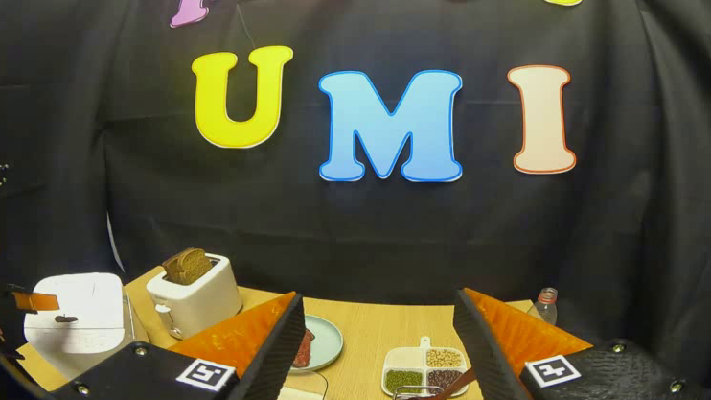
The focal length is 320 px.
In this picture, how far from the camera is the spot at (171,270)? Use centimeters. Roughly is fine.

54 cm.

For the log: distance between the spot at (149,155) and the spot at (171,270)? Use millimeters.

449 mm.

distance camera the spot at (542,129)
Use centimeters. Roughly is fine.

66 cm.

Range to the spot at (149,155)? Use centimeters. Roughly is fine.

77 cm.

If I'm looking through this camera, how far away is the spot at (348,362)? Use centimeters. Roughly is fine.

54 cm.

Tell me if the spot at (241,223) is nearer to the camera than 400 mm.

No.

